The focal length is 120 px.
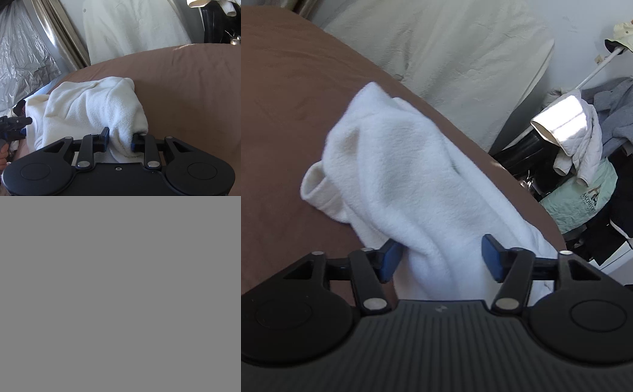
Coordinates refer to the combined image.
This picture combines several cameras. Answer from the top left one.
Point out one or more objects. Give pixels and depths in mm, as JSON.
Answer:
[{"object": "curtain", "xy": [56, 32], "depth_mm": 1049}]

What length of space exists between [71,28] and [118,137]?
153.5cm

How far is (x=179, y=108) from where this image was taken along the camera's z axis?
223 mm

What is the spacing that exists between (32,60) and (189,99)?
1344 mm

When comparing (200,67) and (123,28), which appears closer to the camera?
(200,67)

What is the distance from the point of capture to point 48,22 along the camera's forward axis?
95.2 cm

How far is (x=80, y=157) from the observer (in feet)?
0.201

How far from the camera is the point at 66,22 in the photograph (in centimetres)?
114.2

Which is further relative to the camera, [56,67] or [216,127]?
[56,67]

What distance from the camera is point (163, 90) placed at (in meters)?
0.285

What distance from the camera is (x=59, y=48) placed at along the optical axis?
44.50 inches

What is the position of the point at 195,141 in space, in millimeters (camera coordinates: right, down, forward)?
(122, 70, 156)

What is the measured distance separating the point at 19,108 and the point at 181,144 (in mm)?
1038

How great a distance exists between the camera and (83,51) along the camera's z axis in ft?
4.420

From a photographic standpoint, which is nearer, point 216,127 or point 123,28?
point 216,127

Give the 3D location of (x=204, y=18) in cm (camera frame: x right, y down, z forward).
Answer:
(53.2, -51.2, 48.3)

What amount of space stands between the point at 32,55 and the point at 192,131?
4.574ft

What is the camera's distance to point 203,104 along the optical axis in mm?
200
